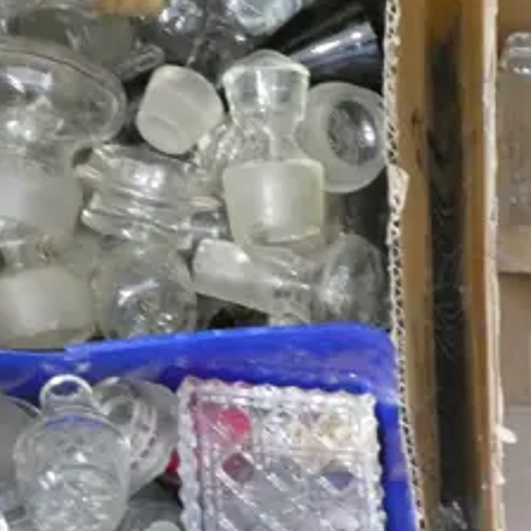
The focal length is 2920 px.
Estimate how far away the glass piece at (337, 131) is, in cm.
97.8
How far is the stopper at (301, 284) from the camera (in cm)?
95.4
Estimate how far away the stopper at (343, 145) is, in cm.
97.8
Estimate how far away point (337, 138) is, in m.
0.960
